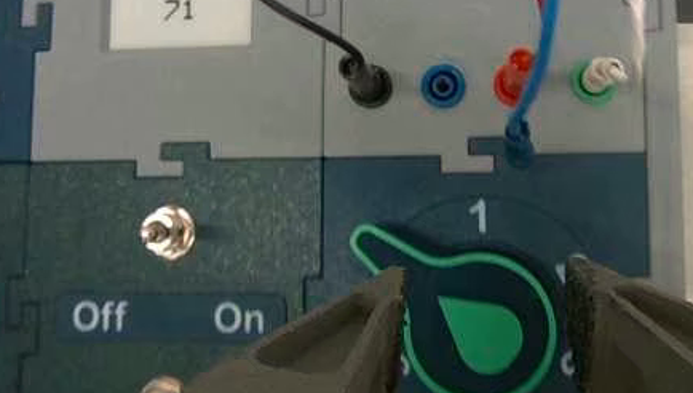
Operator: Now find how far the display at x=182, y=13 is from pixel x=58, y=291.
A. 53 millimeters
B. 348 millimeters
C. 185 millimeters
D. 99 millimeters
Robot: D. 99 millimeters
Operator: Estimate how far from the lens the display at x=182, y=13 is.
A. 111 millimeters
B. 232 millimeters
Robot: B. 232 millimeters
Operator: Which of pixel x=594, y=205 or pixel x=58, y=291 is the shorter distance from the camera?
A. pixel x=58, y=291
B. pixel x=594, y=205
Robot: B. pixel x=594, y=205
Operator: What depth would a depth sensor at the camera report for pixel x=27, y=187?
A. 153 millimeters
B. 241 millimeters
Robot: B. 241 millimeters
Operator: If I'm looking through this camera, how far away is pixel x=566, y=95?
A. 132 millimeters
B. 200 millimeters
Robot: B. 200 millimeters
Operator: Give the depth of pixel x=575, y=31 relative to the camera.
A. 430 millimeters
B. 200 millimeters
Robot: B. 200 millimeters
Operator: What distance is pixel x=384, y=69 from the camera at?
A. 150 millimeters
B. 211 millimeters
Robot: B. 211 millimeters
Operator: From where this photo was taken, how far away is pixel x=412, y=152?
A. 210 millimeters
B. 125 millimeters
C. 74 millimeters
D. 353 millimeters
Robot: A. 210 millimeters
